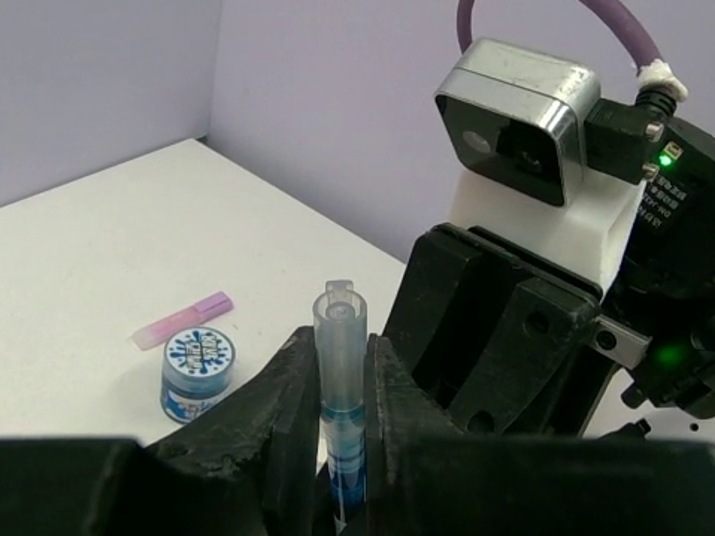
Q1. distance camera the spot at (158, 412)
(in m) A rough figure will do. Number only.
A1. 0.55

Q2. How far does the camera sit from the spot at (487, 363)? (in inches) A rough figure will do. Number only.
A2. 7

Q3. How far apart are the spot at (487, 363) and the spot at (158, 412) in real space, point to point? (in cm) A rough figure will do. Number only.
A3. 46

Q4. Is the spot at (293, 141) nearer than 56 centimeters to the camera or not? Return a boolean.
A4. False

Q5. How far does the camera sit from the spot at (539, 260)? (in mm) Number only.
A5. 185

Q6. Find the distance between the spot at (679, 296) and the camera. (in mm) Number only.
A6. 229

